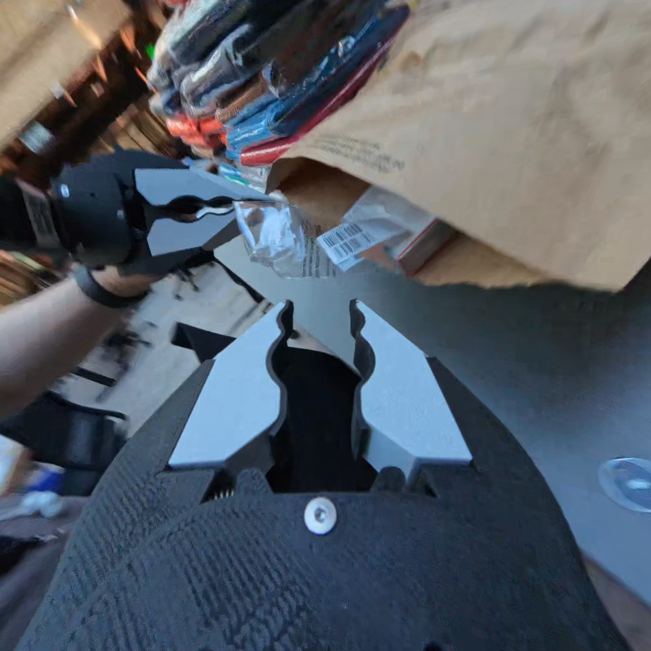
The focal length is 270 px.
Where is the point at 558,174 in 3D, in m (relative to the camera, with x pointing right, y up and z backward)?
(0.119, 0.077, -0.140)

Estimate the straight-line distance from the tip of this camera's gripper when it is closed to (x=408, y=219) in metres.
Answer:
0.10

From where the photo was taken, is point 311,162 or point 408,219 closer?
point 408,219

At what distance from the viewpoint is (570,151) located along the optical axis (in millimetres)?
143

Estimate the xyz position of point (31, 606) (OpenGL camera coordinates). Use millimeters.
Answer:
(-231, -220, -214)

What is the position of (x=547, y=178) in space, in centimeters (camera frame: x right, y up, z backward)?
(11.4, 7.5, -14.0)

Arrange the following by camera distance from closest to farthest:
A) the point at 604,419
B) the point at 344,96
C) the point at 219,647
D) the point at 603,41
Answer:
the point at 219,647
the point at 603,41
the point at 604,419
the point at 344,96

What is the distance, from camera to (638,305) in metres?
0.26

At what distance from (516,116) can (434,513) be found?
0.21 m

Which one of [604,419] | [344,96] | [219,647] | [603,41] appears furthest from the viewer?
[344,96]

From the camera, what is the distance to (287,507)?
0.168 feet

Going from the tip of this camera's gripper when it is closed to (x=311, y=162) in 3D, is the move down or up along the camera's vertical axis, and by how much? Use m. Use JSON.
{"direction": "up", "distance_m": 0.138}

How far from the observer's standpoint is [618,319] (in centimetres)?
25.8

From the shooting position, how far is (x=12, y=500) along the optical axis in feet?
1.08

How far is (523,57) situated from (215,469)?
295 mm

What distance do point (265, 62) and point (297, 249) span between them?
12.57 inches

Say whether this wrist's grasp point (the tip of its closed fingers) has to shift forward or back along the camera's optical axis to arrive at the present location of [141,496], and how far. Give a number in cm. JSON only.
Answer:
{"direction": "back", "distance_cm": 9.7}

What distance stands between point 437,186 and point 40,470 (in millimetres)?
4345

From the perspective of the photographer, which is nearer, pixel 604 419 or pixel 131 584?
pixel 131 584

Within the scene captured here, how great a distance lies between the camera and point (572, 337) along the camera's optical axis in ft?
0.88

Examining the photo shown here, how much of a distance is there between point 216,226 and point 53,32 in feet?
27.73

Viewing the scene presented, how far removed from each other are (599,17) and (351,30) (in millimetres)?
338

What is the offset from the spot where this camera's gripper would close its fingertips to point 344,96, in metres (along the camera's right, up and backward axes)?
(0.030, 0.316, -0.240)

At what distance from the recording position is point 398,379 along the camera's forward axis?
8.5 centimetres

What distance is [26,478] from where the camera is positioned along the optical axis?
1.52 meters

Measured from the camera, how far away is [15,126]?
4909 mm

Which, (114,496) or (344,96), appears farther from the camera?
(344,96)
